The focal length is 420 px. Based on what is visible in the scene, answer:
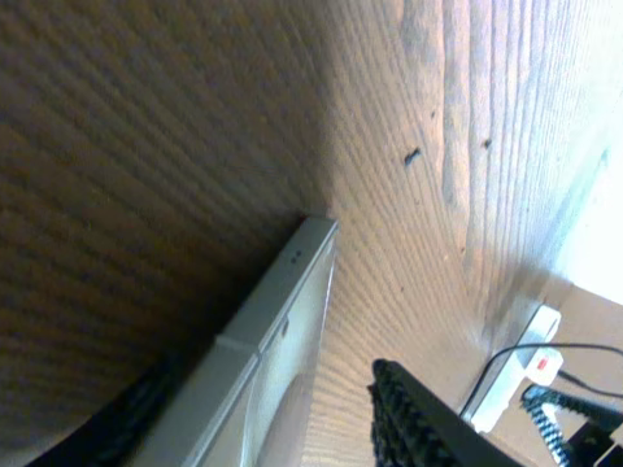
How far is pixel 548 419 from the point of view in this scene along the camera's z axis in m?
0.349

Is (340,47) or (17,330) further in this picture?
(340,47)

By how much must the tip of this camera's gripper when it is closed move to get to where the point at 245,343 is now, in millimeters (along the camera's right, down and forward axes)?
(-5, -13, -16)

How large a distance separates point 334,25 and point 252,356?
69 mm

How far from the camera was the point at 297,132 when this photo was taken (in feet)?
0.312

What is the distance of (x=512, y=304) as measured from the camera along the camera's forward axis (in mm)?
463

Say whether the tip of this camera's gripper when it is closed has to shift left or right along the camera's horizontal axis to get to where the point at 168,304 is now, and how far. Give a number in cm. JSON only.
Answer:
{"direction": "left", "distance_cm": 2.3}

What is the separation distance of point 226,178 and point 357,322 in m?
0.101

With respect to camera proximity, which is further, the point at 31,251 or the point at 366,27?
the point at 366,27

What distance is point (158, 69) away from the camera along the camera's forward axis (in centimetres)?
6.5

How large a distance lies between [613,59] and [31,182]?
0.365 meters

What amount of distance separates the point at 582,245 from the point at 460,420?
83.1 cm

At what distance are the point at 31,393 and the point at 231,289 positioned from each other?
0.045 m

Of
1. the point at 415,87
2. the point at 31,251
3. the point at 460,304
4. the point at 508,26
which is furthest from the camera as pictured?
the point at 460,304

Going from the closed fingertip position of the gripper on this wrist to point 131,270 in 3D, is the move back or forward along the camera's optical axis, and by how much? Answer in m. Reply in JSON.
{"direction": "back", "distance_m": 0.018}

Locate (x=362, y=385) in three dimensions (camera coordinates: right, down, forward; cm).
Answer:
(2.5, 7.5, 20.9)

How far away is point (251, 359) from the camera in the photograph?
7.6 centimetres

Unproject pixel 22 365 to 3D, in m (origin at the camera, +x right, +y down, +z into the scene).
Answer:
(-0.049, 0.022, 0.068)

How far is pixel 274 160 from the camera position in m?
0.093

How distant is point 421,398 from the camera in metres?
0.075

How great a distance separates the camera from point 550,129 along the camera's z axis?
0.261 meters

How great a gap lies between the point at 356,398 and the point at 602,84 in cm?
28.8

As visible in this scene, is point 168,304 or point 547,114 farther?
point 547,114

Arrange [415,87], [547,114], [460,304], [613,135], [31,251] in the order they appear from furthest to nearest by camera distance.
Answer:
[613,135] > [460,304] > [547,114] > [415,87] > [31,251]

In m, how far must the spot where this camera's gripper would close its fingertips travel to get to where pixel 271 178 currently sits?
0.046

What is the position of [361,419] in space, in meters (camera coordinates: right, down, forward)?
(0.027, 0.102, 0.232)

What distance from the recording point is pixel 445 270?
0.746 feet
